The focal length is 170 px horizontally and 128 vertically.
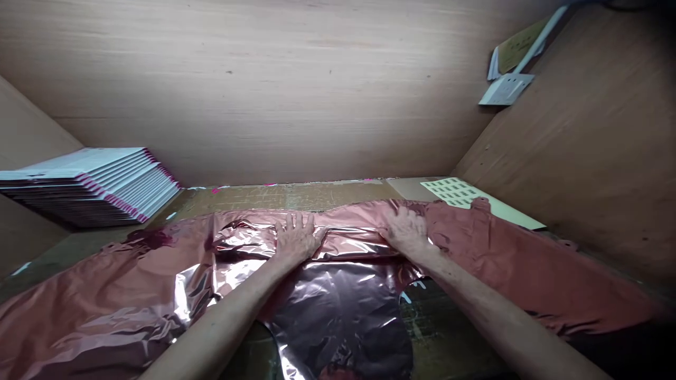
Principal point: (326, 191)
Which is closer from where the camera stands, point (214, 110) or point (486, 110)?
point (214, 110)

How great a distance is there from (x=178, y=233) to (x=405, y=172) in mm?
767

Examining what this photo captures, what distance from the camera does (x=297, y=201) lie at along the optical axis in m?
0.524

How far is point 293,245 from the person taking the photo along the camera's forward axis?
1.114 ft

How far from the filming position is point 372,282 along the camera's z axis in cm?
30.8

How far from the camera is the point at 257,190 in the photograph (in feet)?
1.865

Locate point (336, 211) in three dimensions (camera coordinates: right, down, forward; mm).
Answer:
(29, 78, 483)

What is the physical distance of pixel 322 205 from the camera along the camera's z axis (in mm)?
510

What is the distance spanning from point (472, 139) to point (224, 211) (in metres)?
0.878

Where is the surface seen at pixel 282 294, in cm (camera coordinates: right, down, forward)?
(-7.4, 23.3, 28.4)

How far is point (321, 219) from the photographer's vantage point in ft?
1.497

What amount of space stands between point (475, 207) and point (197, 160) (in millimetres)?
879

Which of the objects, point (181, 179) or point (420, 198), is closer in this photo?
point (181, 179)

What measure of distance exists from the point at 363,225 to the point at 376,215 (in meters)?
0.058

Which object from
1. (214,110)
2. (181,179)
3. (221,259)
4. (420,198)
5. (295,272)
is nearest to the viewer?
(295,272)

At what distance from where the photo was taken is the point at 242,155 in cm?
51.8

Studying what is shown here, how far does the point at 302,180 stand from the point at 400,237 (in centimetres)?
42.8

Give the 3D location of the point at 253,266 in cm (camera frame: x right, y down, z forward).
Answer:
(-14.5, 19.9, 33.3)

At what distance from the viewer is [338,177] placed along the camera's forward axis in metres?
0.639

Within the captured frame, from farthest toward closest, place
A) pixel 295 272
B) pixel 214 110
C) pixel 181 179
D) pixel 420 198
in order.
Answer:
1. pixel 420 198
2. pixel 181 179
3. pixel 214 110
4. pixel 295 272

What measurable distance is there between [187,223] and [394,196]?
603 millimetres

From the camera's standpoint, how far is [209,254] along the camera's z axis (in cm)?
34.5

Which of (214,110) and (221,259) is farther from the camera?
(214,110)
